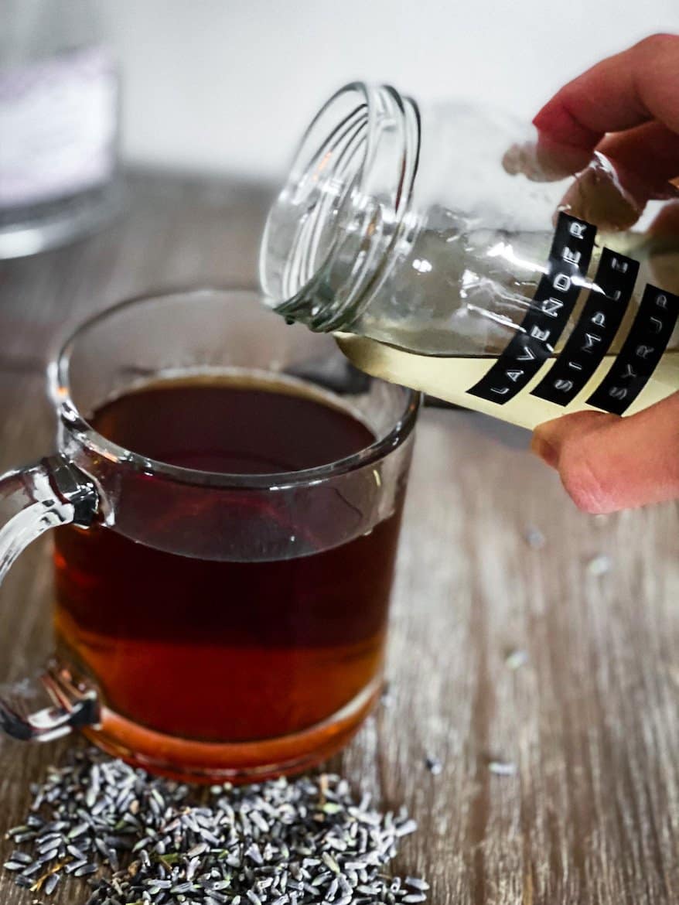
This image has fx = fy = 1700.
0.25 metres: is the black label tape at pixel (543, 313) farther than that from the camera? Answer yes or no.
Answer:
yes
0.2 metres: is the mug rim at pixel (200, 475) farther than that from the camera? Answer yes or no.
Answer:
yes
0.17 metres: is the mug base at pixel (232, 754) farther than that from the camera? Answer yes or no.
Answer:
yes
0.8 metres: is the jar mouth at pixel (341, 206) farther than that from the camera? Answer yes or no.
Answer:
no
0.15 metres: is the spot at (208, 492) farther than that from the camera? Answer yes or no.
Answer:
yes
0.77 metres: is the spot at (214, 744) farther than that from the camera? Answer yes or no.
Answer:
no
